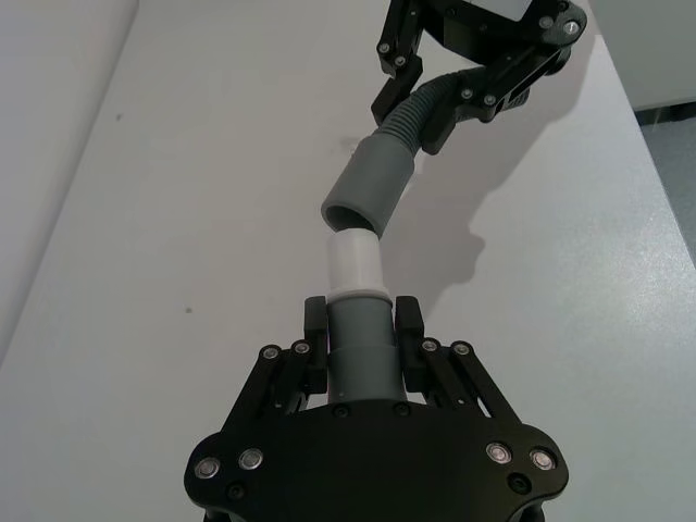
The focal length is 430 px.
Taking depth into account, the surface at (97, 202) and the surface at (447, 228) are 28 centimetres apart.
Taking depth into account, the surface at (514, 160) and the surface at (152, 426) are 29 centimetres apart.
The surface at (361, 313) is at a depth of 15 centimetres.
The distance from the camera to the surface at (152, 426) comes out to 23 centimetres.
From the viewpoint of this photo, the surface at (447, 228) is 28 centimetres away.
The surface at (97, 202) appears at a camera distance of 35 centimetres.
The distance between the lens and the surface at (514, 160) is 30 centimetres.
